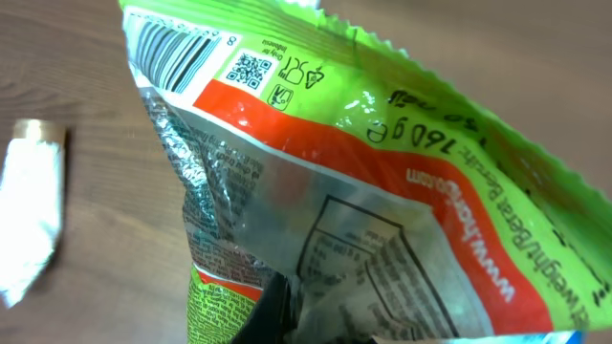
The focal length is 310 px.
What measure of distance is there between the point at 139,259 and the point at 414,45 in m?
0.45

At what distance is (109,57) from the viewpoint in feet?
1.36

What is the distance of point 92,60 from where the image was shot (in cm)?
41.6

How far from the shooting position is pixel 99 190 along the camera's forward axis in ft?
1.29

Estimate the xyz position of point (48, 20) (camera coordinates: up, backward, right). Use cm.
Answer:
(20.8, -42.5, -35.2)

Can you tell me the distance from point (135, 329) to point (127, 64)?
33.9 cm

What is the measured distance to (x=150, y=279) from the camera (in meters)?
0.38

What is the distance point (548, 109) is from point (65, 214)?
24.87 inches

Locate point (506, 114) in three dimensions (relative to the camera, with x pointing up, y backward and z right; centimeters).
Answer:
(7.2, -39.5, 26.1)

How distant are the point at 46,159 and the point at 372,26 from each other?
439 millimetres

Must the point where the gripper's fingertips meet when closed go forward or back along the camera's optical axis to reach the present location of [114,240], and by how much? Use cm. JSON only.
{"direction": "forward", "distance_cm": 29.0}

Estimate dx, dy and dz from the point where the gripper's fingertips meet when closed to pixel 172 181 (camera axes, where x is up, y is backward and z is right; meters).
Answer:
(0.022, -0.298, -0.165)

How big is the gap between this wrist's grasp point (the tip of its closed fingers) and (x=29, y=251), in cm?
40.4

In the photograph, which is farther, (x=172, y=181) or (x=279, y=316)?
(x=172, y=181)

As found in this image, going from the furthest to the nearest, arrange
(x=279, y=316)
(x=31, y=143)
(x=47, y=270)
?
(x=47, y=270) → (x=31, y=143) → (x=279, y=316)

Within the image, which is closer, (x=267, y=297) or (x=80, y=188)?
(x=267, y=297)

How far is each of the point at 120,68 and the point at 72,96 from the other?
0.07m

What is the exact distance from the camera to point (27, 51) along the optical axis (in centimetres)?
42.0

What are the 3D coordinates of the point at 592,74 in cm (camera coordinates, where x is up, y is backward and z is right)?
(12.6, -40.0, 37.6)

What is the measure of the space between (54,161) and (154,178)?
11.6 cm

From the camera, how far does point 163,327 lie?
0.37 metres

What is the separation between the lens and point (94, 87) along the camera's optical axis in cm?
41.1

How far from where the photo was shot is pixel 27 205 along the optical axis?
1.155 feet

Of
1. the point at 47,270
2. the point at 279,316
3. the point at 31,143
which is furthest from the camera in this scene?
the point at 47,270

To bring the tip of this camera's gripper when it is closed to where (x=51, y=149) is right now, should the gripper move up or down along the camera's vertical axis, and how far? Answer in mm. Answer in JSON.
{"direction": "up", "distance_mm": 60}

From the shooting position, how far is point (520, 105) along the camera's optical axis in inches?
15.61

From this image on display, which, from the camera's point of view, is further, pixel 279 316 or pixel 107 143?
pixel 107 143
